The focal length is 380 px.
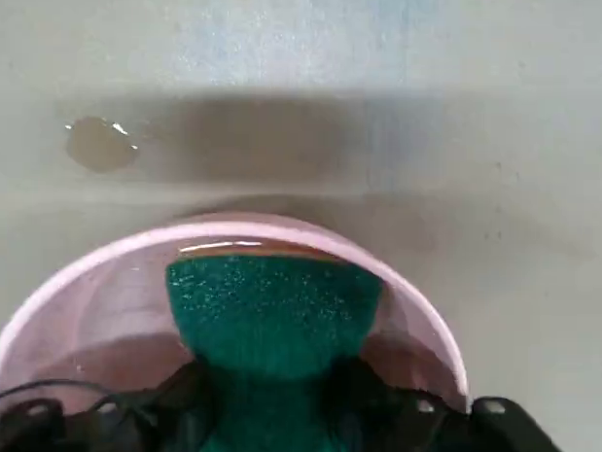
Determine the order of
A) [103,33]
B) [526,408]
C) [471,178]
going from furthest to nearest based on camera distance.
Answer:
[526,408] > [471,178] > [103,33]

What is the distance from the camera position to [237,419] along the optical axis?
126 millimetres

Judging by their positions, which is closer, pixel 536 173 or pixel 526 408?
pixel 536 173

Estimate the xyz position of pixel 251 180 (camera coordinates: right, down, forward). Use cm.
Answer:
(-1.8, -1.7, 13.8)

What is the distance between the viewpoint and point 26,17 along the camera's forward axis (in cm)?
11.8

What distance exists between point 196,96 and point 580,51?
0.434 feet

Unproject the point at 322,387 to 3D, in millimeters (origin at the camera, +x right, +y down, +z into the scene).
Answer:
(7, 55, 127)

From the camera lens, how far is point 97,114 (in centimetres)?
12.8

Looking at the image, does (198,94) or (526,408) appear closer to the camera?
(198,94)

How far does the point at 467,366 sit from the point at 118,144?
17.4 cm

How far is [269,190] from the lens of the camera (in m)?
0.14

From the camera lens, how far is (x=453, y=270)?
0.15 meters

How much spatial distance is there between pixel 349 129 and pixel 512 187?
68 mm

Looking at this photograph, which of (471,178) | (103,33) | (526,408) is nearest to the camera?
(103,33)

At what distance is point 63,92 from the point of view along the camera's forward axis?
0.12 m

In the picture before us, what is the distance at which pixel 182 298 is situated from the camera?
4.82 inches

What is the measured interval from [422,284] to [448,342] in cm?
5.1

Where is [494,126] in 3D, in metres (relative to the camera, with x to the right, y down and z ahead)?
(0.070, -0.036, 0.135)

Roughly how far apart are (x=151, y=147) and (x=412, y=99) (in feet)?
0.30

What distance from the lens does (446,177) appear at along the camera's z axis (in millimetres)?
141

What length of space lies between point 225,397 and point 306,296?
44 millimetres

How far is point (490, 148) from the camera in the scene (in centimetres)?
13.8
